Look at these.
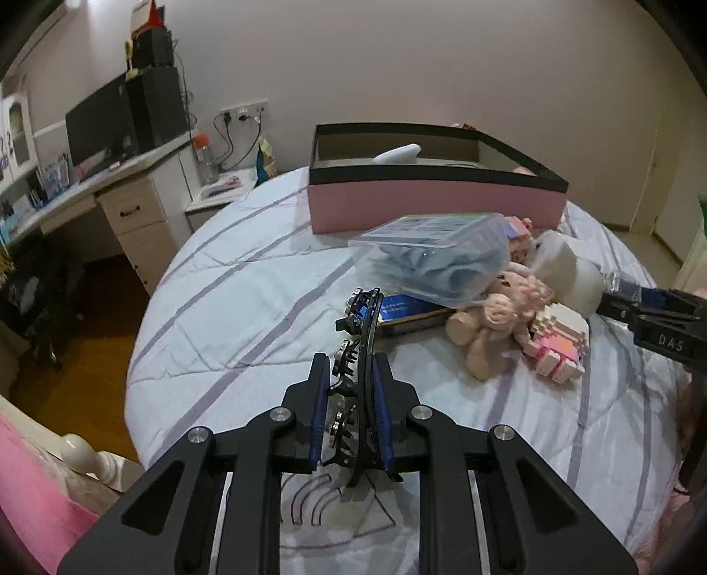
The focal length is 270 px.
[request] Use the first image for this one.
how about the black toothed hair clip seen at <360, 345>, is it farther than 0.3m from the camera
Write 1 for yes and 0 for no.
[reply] 0
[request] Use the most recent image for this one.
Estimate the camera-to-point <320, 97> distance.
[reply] Around 1.038m.
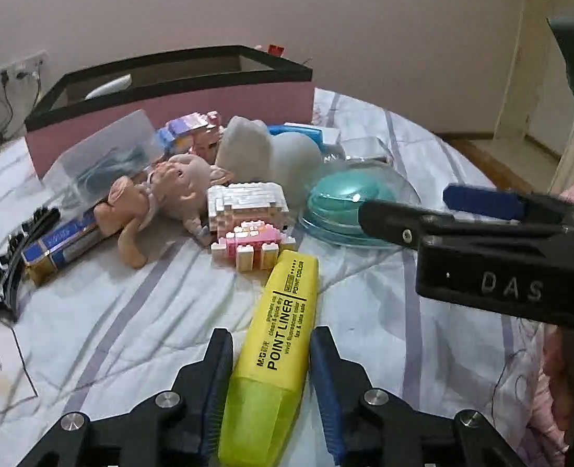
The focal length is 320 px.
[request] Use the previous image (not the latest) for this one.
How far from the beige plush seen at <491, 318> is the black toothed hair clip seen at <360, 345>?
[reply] About 0.060m.
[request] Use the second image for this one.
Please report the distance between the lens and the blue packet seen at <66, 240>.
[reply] It's about 0.148m away.
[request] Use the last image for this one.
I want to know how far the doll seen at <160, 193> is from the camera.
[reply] 0.160m from the camera.
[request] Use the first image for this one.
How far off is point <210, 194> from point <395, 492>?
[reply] About 1.211m.
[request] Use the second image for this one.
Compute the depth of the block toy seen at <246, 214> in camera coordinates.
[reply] Depth: 0.166m.
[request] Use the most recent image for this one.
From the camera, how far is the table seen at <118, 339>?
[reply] Estimated at 0.118m.
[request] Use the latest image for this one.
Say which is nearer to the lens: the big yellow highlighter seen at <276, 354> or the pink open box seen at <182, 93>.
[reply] It's the big yellow highlighter.
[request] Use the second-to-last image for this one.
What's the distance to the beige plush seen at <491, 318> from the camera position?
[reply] Its depth is about 0.111m.
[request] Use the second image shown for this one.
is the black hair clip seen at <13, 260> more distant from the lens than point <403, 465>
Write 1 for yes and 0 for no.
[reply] 1
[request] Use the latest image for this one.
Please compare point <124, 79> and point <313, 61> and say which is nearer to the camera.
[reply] Point <124, 79>, by the look of it.
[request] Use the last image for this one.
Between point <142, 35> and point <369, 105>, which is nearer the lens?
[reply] Point <369, 105> is closest.
